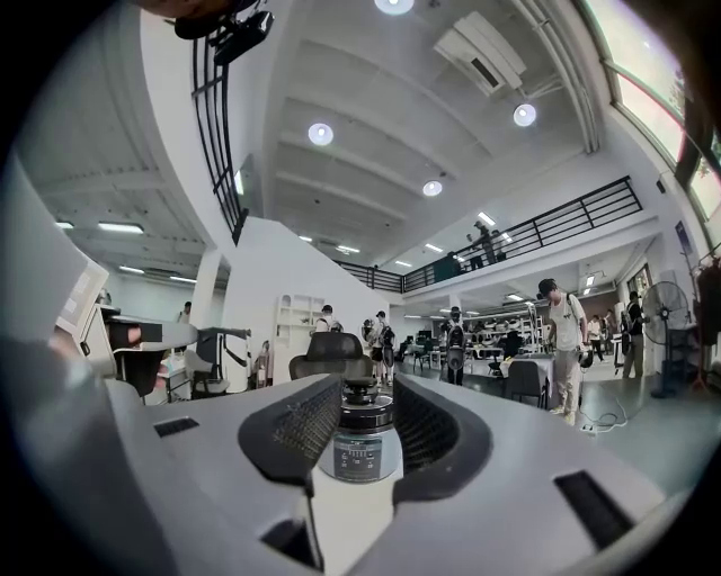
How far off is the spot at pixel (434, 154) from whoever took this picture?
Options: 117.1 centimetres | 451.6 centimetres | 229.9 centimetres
451.6 centimetres
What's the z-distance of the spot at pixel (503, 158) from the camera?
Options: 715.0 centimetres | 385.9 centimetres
385.9 centimetres
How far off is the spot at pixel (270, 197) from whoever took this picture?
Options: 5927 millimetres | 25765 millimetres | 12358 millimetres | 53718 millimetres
5927 millimetres
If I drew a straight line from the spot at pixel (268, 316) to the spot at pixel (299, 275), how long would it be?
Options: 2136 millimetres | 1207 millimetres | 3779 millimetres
1207 millimetres
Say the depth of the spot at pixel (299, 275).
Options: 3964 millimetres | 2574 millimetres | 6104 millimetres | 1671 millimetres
3964 millimetres
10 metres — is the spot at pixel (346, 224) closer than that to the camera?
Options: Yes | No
Yes
